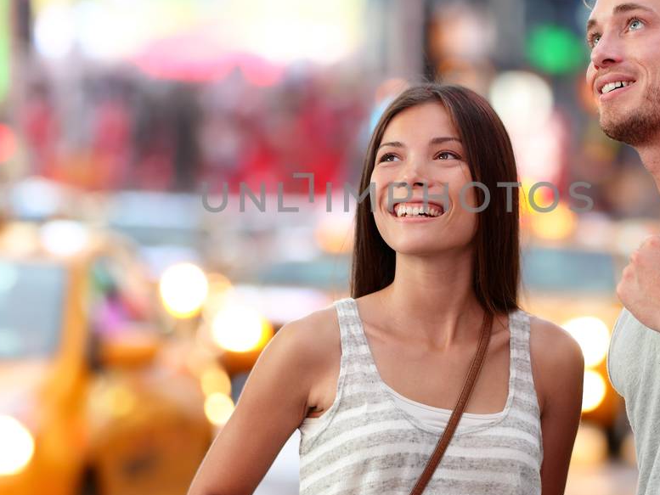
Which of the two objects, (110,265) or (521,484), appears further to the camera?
(110,265)

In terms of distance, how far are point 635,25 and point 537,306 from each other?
88.3 ft

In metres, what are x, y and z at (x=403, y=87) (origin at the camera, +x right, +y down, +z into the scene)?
(0.14, -0.30, 7.68)

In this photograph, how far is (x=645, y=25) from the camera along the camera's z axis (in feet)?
22.6

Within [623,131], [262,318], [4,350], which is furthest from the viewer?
[262,318]

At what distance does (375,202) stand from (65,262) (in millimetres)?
12074

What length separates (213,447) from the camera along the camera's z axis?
7.06m

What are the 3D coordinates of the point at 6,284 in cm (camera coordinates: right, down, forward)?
(-149, 17, 1909)

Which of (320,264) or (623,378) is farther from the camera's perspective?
(320,264)

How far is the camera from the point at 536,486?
275 inches

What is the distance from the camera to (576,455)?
33686mm

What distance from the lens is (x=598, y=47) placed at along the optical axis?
6.90 meters

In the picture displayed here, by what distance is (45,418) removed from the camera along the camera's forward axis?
676 inches

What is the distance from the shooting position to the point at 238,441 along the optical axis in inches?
275

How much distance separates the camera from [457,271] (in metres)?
7.28

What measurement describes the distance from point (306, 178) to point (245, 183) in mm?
2401

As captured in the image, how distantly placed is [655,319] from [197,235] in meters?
49.4

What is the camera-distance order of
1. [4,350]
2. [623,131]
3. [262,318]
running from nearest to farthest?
[623,131] < [4,350] < [262,318]

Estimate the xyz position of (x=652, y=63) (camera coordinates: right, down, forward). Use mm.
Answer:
(531, -303, 6790)

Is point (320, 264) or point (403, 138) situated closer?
point (403, 138)

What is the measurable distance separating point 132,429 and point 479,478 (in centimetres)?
1208

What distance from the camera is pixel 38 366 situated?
17.9m

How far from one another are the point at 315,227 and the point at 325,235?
28101 mm
